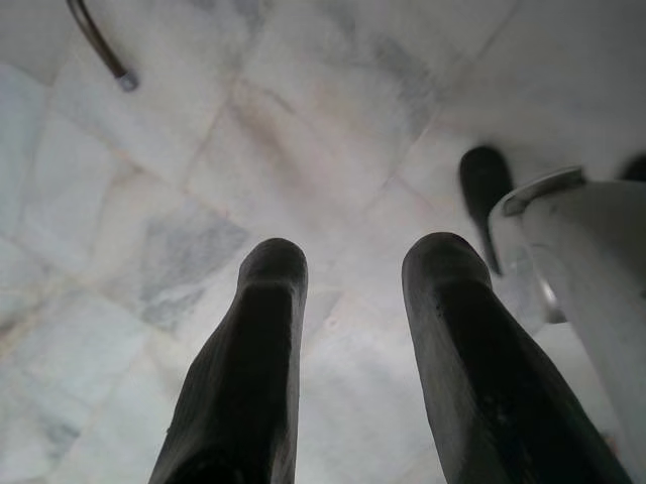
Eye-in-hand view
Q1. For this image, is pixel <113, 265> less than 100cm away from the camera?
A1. yep

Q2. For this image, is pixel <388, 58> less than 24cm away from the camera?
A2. nope

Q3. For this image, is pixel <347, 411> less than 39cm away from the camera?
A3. nope

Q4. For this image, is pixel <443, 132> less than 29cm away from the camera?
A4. nope

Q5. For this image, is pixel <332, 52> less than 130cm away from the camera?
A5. yep

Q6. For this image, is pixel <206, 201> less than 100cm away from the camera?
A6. yep

